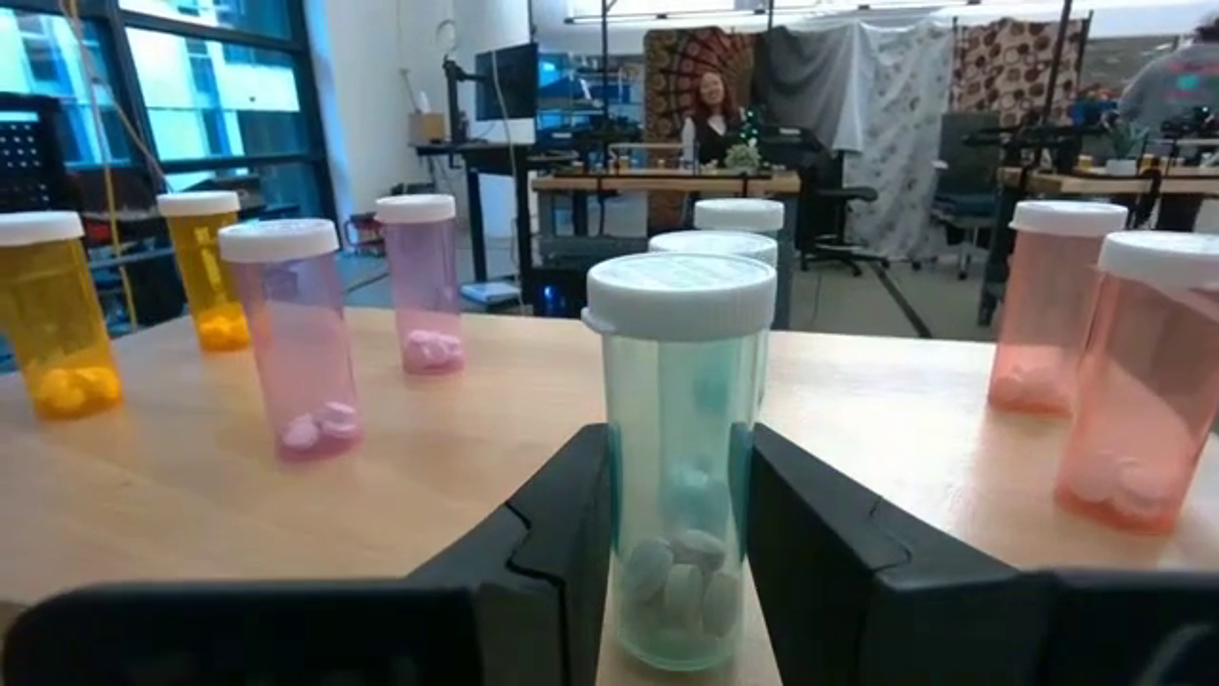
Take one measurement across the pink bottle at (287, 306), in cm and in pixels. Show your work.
True size ≈ 6.3 cm
Endpoints: (275, 222), (309, 458)
Size in the image = √((309 − 275)² + (458 − 222)²) = 238 px
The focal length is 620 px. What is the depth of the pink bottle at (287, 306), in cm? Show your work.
Depth = focal length × true size ÷ size in the image = 620 × 6.3 ÷ 238 = 16.4 cm
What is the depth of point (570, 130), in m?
3.185
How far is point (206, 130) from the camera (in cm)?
368.7
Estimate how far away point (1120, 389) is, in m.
0.130
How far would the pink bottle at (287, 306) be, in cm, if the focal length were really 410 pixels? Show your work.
Depth = focal length × true size ÷ size in the image = 410 × 6.3 ÷ 238 = 10.9 cm
